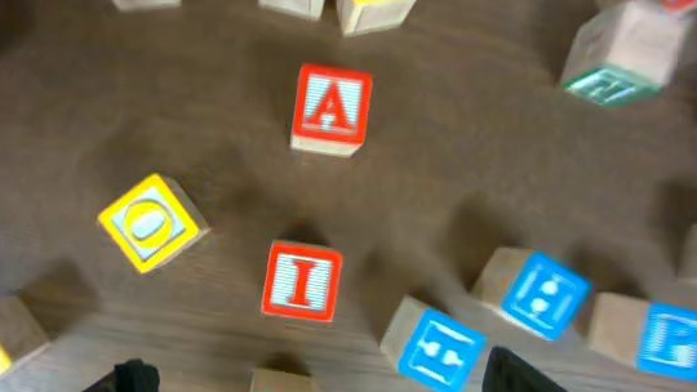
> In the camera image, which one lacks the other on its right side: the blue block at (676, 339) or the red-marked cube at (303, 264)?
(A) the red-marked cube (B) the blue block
(B)
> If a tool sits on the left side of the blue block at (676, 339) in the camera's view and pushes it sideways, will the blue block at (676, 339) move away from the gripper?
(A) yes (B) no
(A)
